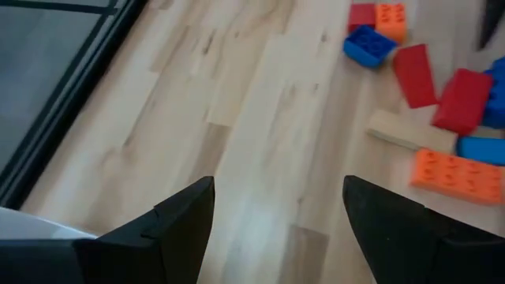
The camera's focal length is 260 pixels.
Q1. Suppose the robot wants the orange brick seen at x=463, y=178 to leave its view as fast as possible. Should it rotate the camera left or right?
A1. Left.

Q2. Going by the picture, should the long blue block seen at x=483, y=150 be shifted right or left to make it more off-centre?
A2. Right.

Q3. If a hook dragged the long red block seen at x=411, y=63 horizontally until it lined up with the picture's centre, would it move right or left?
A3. Left.

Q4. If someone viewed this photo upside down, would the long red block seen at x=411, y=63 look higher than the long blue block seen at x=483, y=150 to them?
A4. No.

